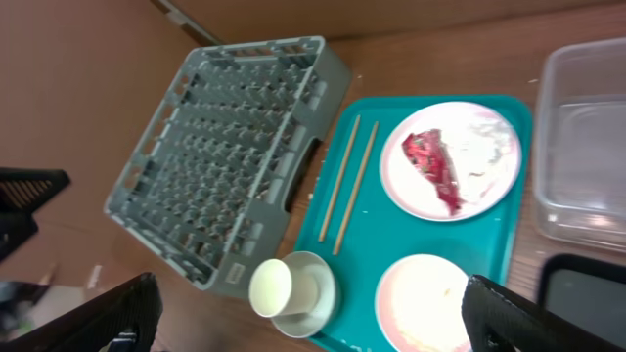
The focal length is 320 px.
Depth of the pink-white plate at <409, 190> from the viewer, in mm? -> 474 mm.
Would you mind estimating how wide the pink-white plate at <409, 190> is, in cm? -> 18.5 cm.
